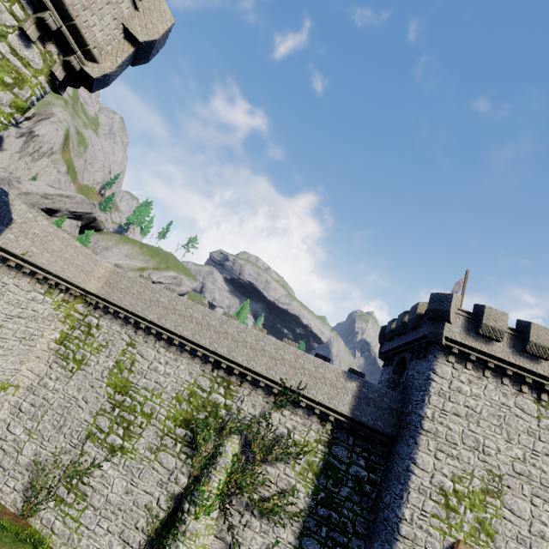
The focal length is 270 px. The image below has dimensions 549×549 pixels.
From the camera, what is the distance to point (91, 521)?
54.1 ft

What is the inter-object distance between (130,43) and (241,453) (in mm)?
21047

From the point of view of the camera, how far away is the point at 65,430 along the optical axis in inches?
727

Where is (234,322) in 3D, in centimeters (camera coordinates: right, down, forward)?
(-296, 359, 2034)

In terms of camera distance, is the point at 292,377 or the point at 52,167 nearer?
the point at 292,377

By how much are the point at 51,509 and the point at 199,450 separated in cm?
941

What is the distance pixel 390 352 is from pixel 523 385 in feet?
28.9

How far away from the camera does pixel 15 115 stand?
7.52 m

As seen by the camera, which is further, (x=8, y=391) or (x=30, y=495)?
(x=8, y=391)

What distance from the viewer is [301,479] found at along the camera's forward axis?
55.4 ft

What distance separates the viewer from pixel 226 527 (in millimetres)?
16125

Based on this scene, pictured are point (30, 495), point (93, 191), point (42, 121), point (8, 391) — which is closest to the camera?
point (30, 495)

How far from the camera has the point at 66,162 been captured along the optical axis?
7006 cm

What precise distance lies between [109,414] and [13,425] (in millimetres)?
6548

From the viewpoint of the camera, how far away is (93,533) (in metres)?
16.2

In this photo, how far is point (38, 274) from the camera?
17875 millimetres

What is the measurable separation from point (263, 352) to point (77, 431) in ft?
44.1

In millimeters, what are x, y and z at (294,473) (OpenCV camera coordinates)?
(1250, 12363, 17016)

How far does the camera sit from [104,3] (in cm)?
809

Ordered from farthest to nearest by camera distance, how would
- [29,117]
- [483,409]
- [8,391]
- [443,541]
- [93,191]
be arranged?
[93,191] → [29,117] → [8,391] → [483,409] → [443,541]

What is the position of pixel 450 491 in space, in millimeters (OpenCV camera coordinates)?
(8981, 11078, 13984)

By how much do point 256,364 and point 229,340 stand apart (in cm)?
267

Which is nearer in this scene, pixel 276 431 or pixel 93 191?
pixel 276 431
